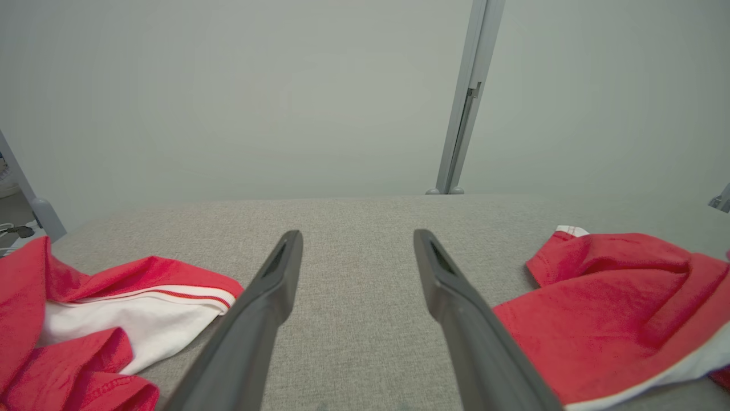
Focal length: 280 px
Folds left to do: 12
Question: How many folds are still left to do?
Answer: 12 folds

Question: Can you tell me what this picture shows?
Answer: Two dark gripper fingers point over a grey surface with crumpled red and white cloth items lying on the left and right.

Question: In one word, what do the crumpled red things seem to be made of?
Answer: Fabric

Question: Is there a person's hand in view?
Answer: No, there isn't.

Question: Report the depth value at the garment at column 604, row 302. Use inches. Format: JSON
Answer: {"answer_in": 8.0}

